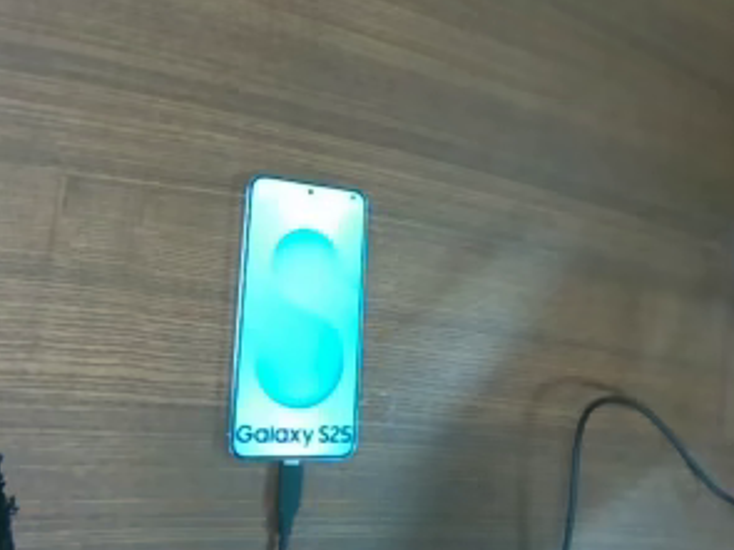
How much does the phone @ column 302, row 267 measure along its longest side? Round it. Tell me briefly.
It's about 6 inches long.

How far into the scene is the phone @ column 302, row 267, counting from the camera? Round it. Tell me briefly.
The depth is 17 inches.

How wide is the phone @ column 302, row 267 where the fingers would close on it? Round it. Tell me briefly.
I'd put it at 3 inches.

